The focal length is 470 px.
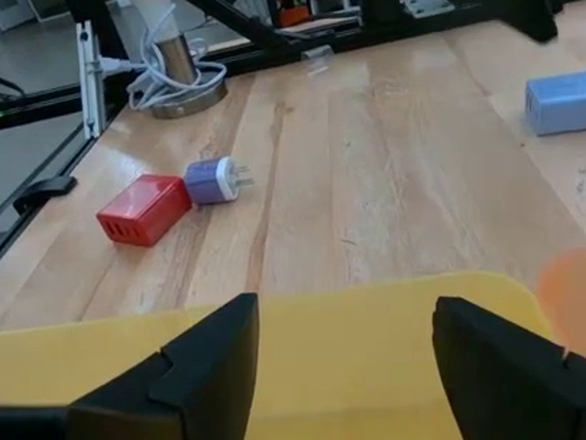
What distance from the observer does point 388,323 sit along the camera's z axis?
17.8cm

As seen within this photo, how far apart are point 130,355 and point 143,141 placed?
0.36m

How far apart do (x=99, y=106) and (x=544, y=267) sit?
51.9 centimetres

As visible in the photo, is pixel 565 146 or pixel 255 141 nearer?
pixel 565 146

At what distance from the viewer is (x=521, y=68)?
1.426 feet

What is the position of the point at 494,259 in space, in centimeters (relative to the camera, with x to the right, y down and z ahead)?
(11.0, 2.2, 25.4)

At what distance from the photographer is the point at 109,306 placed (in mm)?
301

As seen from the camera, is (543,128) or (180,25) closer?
(543,128)

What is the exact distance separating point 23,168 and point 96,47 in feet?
8.59

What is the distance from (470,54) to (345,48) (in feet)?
0.52

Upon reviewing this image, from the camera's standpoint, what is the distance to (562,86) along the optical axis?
1.112ft

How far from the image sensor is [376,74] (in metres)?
0.51

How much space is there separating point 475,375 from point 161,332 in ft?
0.45

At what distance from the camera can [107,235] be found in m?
0.36

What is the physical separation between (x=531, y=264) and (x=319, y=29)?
46.5 centimetres

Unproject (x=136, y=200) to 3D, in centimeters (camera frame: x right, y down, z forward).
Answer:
(-11.6, -1.4, 34.9)

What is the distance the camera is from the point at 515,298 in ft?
0.50

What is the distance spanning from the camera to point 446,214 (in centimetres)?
29.4

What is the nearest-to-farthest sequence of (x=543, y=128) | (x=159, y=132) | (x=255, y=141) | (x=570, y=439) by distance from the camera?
(x=570, y=439) → (x=543, y=128) → (x=255, y=141) → (x=159, y=132)

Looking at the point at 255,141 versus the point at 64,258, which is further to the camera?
the point at 255,141

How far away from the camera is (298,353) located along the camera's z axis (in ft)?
0.62

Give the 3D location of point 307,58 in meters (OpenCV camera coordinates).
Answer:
(0.018, -0.201, 0.588)

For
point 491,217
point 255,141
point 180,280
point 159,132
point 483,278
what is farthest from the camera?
point 159,132
